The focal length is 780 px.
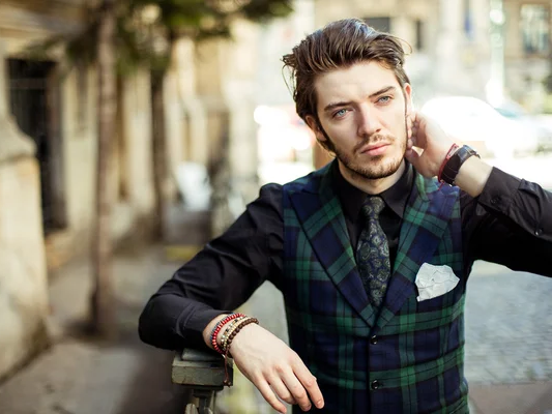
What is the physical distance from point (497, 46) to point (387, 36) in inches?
1485

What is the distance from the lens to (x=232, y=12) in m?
8.90

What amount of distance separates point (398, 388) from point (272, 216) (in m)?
0.59

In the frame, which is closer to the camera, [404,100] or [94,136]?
[404,100]

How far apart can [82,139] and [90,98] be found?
531mm

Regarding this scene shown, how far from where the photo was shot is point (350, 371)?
2.07 metres

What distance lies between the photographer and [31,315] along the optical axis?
5.75 m

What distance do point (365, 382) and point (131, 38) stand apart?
662 cm

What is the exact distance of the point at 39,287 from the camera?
5.86 meters

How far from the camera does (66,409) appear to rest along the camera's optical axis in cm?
506

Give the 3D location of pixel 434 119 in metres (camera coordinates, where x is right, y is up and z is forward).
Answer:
(0.45, 0.25, 2.18)

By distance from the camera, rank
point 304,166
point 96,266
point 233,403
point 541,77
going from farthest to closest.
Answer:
point 541,77 → point 304,166 → point 96,266 → point 233,403

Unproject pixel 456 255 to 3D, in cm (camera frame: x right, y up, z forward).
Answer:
(49, -13, 212)

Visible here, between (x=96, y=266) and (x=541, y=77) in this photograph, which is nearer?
(x=96, y=266)

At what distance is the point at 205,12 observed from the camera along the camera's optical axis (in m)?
8.16

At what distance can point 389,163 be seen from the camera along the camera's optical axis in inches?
81.9

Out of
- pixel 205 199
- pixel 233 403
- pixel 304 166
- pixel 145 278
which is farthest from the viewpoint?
pixel 304 166

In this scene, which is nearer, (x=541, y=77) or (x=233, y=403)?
(x=233, y=403)

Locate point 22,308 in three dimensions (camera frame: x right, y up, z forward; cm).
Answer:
(-182, -73, 561)

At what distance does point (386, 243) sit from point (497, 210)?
32 cm

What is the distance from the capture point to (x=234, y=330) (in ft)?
6.28

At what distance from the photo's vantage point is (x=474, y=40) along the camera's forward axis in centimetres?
4216

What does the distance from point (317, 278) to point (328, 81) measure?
538 millimetres
